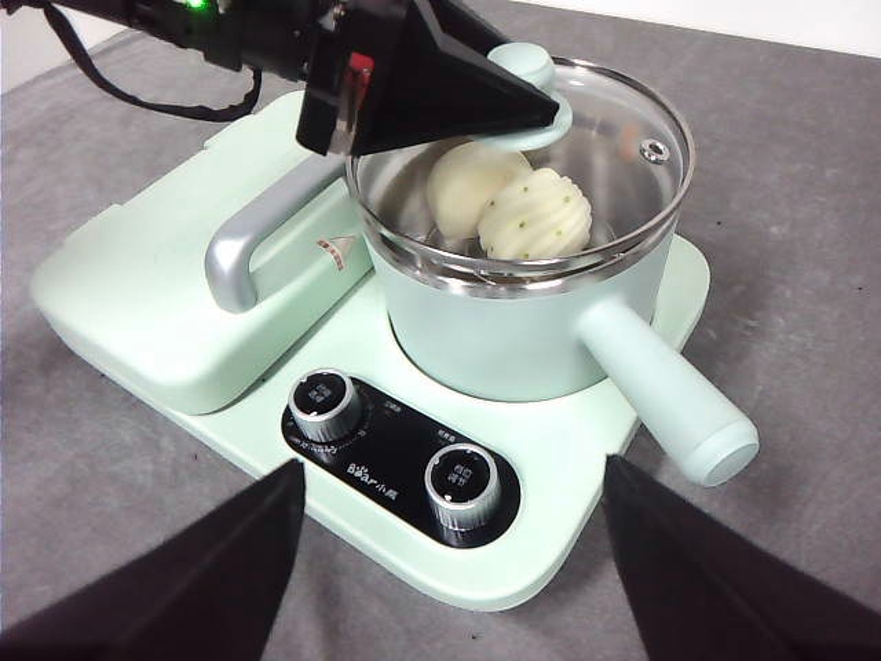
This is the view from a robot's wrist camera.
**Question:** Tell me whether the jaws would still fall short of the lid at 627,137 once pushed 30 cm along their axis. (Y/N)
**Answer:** N

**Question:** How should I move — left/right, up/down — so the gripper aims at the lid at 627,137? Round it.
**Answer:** 9 cm to the right and 5 cm up should do it.

